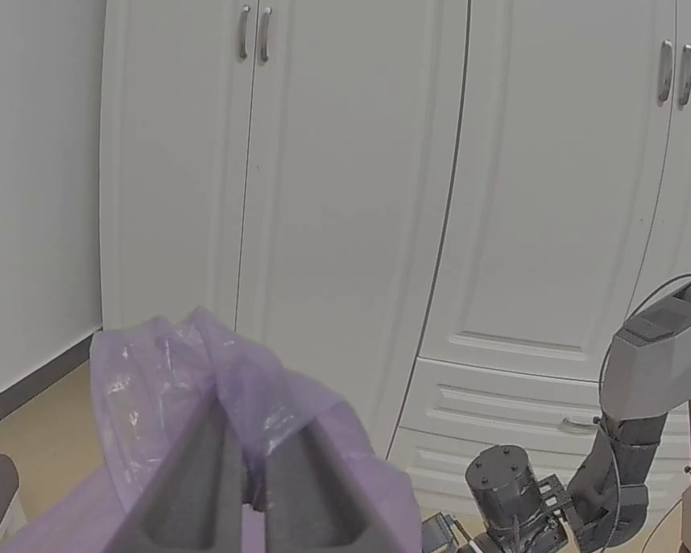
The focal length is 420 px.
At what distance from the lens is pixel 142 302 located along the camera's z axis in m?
0.98

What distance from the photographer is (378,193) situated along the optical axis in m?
0.79

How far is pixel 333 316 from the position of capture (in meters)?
0.90

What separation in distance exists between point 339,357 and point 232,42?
70.1 centimetres

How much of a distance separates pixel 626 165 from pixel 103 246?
1151mm

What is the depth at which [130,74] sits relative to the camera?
0.77 m

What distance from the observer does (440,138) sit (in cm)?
73.1

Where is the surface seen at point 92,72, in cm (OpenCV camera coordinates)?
(-73.4, -58.0, 96.3)

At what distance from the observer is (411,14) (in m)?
0.65

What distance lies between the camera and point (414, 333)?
87.8cm

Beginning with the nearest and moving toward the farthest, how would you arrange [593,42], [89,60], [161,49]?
[593,42]
[161,49]
[89,60]

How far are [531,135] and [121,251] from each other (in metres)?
0.94

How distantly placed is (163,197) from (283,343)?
16.71 inches

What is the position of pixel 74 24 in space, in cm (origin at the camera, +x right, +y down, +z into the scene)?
(-73.1, -67.2, 83.3)

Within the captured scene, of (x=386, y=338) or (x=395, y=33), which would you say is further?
(x=386, y=338)

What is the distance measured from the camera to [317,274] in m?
0.87

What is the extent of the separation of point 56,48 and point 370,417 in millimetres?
1223

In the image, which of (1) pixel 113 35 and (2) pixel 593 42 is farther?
(1) pixel 113 35

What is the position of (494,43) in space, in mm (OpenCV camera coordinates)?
(281, -385, 653)

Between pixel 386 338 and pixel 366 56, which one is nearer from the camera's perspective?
pixel 366 56

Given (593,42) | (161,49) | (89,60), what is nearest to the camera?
(593,42)

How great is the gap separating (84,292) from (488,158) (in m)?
1.23

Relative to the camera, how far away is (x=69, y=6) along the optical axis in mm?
791
